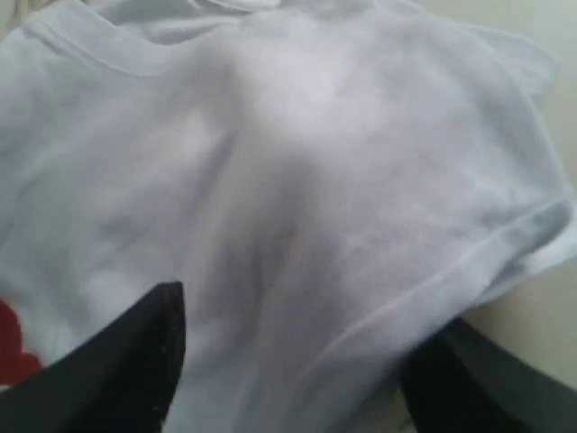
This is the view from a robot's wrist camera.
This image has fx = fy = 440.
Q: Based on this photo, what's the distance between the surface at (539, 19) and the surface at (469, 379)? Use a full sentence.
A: From the surface at (539, 19) to the surface at (469, 379) it is 16.8 cm.
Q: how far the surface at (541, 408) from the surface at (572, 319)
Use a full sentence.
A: The distance from the surface at (541, 408) to the surface at (572, 319) is 10.4 cm.
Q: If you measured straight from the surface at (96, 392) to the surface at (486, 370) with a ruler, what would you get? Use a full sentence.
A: The actual distance between the surface at (96, 392) and the surface at (486, 370) is close to 6.4 cm.
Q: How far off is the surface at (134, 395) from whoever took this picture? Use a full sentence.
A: Relative to the camera, the surface at (134, 395) sits at a depth of 8.5 cm.
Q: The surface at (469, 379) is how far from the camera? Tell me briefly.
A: The surface at (469, 379) is at a depth of 7.6 cm.
